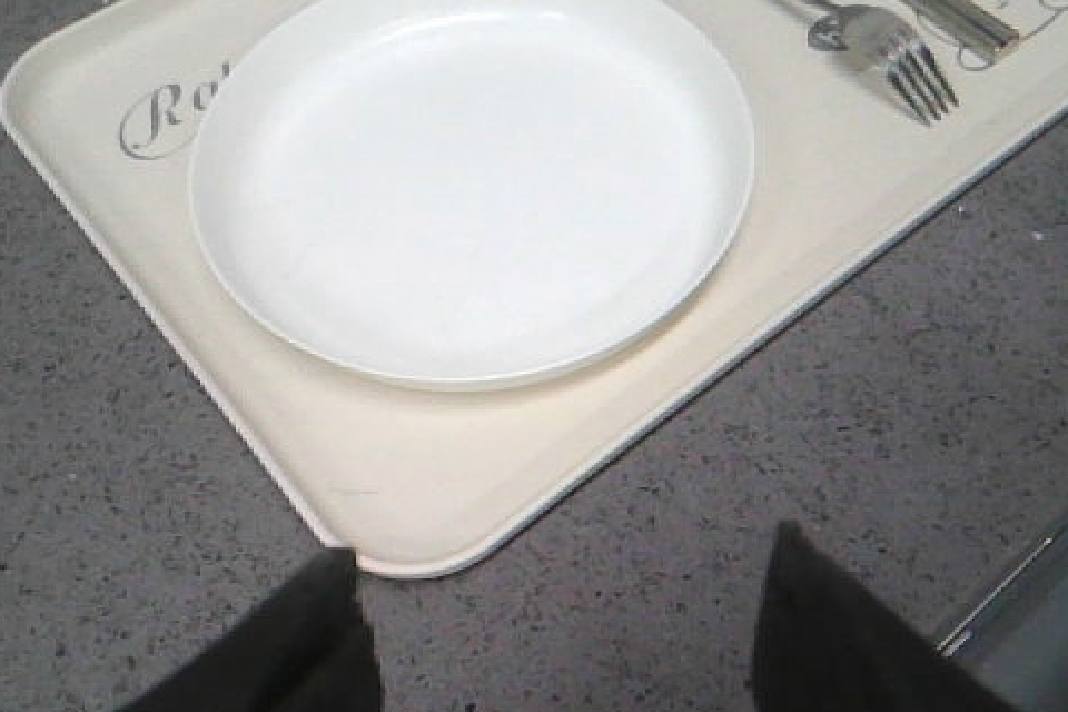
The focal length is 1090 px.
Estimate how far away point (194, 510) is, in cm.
31.3
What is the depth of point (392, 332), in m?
0.339
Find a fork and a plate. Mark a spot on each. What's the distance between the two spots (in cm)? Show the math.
Fork: pixel (877, 36), depth: about 39.3 cm
Plate: pixel (472, 170), depth: about 37.4 cm
Offset across the image: about 15.2 cm
Depth offset = 39.3 - 37.4 = 1.9 cm
Distance = sqrt(offset across the image^2 + depth offset^2) = sqrt(15.2^2 + 1.9^2) = 15.3 cm
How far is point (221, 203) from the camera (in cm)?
35.8
